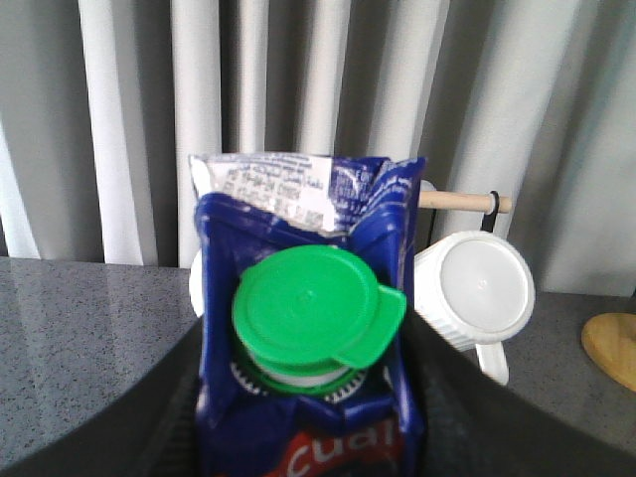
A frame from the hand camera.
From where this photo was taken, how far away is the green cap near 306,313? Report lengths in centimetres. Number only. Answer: 8.9
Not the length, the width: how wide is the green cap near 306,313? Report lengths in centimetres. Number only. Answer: 3.2
